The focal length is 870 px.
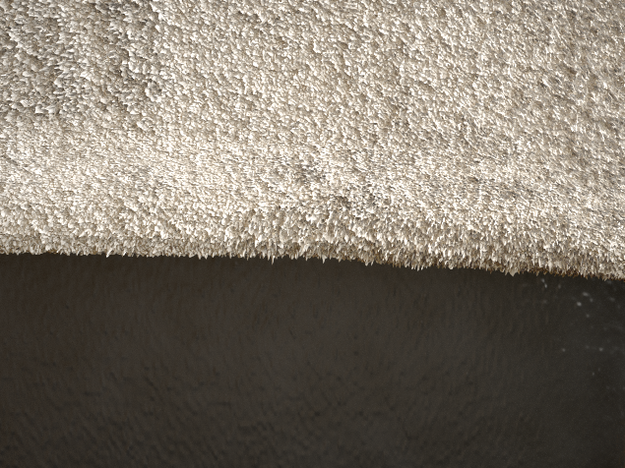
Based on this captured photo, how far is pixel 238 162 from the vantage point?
31cm

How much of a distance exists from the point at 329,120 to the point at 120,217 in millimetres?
81

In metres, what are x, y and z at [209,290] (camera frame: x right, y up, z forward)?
(-0.04, -0.02, 0.35)

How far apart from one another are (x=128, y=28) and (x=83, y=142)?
4cm

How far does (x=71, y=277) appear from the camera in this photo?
0.35 metres

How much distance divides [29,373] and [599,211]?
24 cm

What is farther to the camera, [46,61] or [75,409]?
[75,409]

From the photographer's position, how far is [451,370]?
1.17 feet

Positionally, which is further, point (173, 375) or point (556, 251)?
point (173, 375)

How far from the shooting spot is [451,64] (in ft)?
0.96

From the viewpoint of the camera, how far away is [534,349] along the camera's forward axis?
350mm

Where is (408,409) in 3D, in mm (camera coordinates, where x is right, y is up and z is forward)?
(40, -73, 363)

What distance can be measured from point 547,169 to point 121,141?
15 centimetres

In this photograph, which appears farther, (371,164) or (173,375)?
(173,375)

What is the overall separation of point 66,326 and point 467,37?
0.20 meters

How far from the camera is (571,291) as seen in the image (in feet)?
1.12

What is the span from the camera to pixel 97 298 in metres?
0.36

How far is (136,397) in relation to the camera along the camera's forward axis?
1.21 feet

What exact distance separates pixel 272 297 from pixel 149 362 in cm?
6

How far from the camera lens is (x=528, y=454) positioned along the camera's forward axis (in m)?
0.37

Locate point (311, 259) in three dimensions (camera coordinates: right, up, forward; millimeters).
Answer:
(0, -10, 344)
